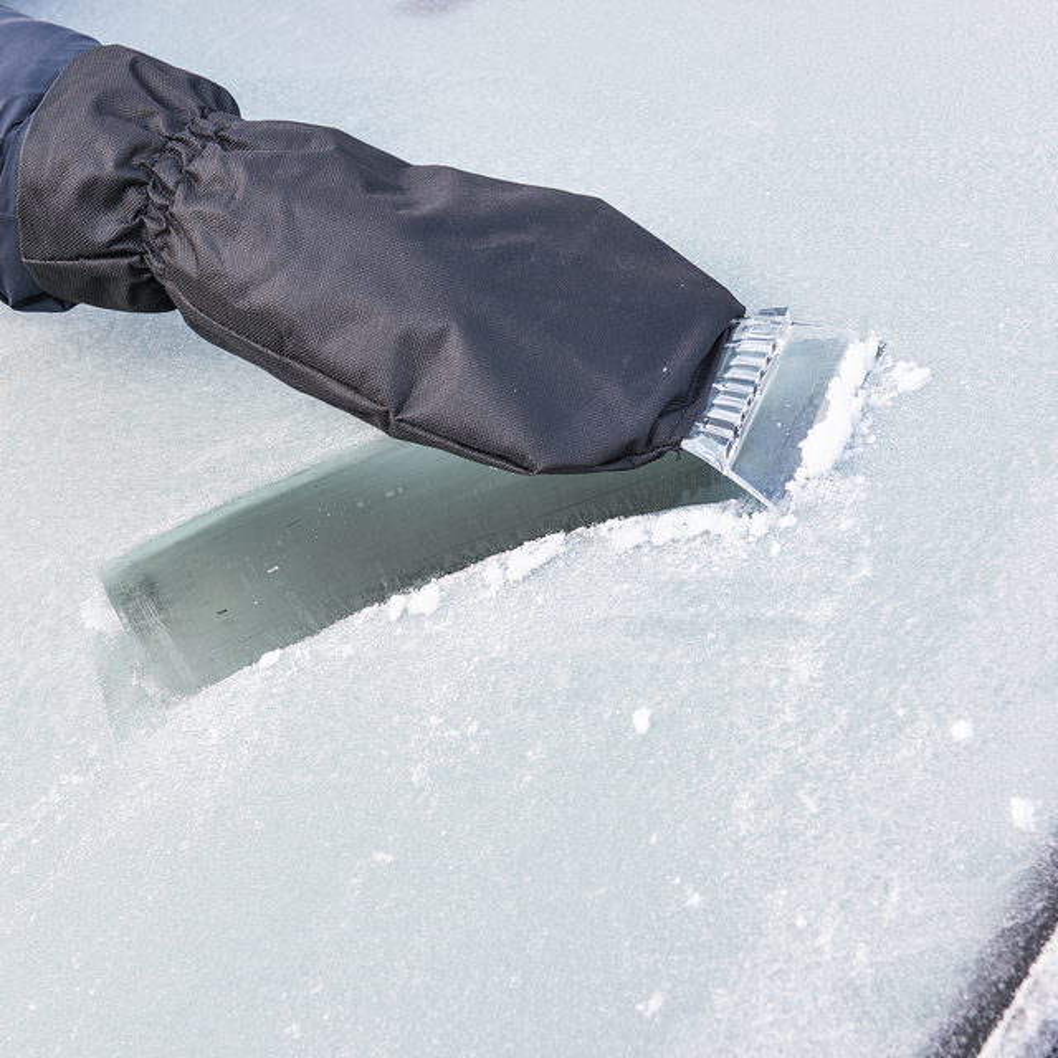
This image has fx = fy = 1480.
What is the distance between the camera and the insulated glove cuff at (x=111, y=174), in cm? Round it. It's 69cm away.
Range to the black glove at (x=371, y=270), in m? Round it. The camera is 0.67m from the black glove at (x=371, y=270).
